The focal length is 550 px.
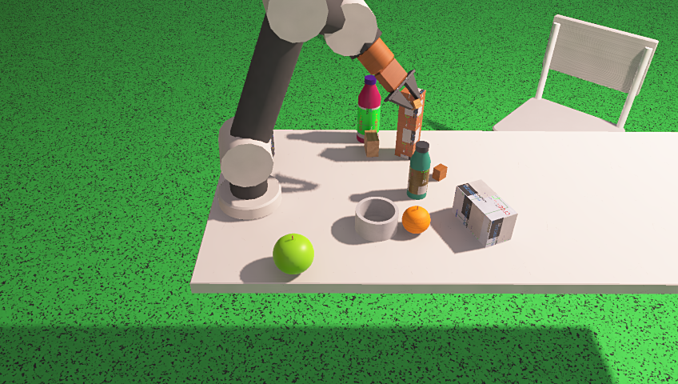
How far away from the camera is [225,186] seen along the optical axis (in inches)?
48.70

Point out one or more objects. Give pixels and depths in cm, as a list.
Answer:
- block (440, 172): 130.4 cm
- bottle (368, 108): 138.5 cm

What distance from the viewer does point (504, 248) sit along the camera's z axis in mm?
1140

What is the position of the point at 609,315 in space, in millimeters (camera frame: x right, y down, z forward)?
(1054, 481, 2147)

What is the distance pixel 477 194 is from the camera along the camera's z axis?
45.77 inches

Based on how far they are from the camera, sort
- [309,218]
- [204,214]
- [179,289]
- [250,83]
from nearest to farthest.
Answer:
[250,83] → [309,218] → [179,289] → [204,214]

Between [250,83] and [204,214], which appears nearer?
[250,83]

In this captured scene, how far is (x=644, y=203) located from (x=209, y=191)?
199.6 cm

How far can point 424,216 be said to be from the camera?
1.141m

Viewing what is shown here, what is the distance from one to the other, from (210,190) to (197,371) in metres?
1.046

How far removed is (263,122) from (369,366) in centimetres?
117.2

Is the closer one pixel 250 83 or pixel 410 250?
pixel 250 83

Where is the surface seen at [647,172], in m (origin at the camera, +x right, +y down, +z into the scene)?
(0.762, -0.048, 1.362)

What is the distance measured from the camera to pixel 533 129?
2.363m

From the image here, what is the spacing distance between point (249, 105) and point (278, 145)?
367 millimetres

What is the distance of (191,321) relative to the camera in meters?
2.101

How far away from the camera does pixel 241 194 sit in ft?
3.920

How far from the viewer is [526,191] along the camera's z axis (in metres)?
1.294
